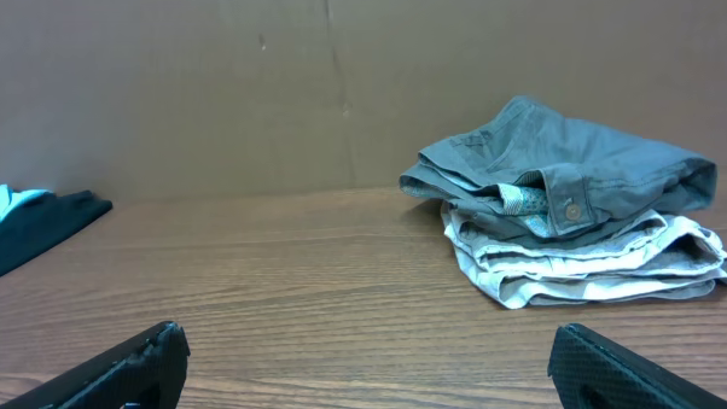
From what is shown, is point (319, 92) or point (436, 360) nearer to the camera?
point (436, 360)

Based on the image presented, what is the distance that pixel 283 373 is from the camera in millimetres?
324

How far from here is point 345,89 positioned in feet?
1.869

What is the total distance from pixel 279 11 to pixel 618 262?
49.9 cm

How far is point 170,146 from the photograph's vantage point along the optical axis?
0.648 metres

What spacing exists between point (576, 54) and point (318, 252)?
1.400 feet

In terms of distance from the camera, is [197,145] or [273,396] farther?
[197,145]

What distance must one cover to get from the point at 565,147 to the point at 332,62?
32.8 centimetres

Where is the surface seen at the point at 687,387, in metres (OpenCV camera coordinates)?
(0.052, 0.029, 0.062)

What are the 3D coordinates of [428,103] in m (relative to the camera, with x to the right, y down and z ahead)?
(0.094, -0.147, 0.564)

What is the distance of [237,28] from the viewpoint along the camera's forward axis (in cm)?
54.4

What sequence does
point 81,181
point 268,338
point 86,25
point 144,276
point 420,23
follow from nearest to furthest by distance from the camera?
point 268,338
point 144,276
point 420,23
point 86,25
point 81,181

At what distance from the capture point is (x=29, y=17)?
22.43 inches

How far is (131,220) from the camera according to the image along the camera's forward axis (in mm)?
644

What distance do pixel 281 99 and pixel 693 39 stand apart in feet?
1.819

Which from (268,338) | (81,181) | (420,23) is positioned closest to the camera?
(268,338)

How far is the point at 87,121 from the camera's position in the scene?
644mm

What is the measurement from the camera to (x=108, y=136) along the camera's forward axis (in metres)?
0.653

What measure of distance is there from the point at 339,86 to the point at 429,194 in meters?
0.217

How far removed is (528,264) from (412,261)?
125 millimetres

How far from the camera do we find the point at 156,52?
1.881 ft

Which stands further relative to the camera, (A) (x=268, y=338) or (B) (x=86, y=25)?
(B) (x=86, y=25)

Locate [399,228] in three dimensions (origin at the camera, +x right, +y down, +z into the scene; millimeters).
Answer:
(47, 31, 513)
